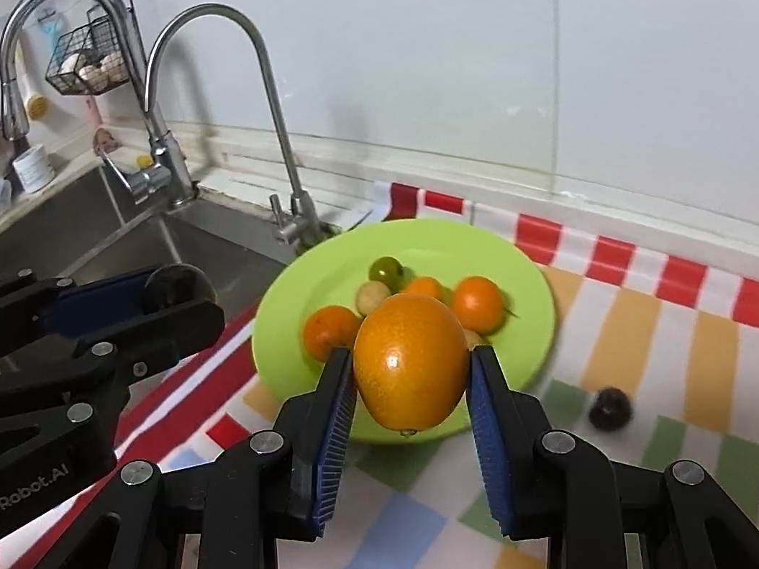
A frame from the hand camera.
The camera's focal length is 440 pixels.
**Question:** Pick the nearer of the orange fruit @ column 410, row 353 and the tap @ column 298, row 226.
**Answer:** the orange fruit

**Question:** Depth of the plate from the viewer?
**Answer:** approx. 37.8 centimetres

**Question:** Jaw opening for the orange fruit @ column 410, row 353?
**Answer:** approx. 3.0 centimetres

